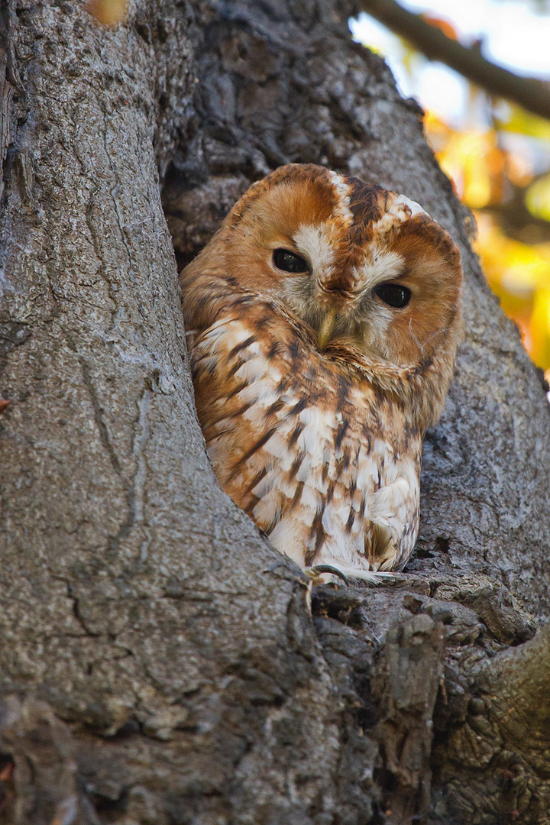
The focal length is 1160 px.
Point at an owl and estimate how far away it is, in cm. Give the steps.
Location: (322, 362)
Edges: (315, 167), (335, 570)
Apparent span = √((335 - 315)² + (570 - 167)²) = 403 px
Real span ≈ 26.0 cm
Depth = focal length · real span / apparent span = 1160 · 26.0 / 403 = 74.8 cm
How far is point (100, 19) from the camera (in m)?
0.73
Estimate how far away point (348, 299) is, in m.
0.75
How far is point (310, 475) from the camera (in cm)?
69.0
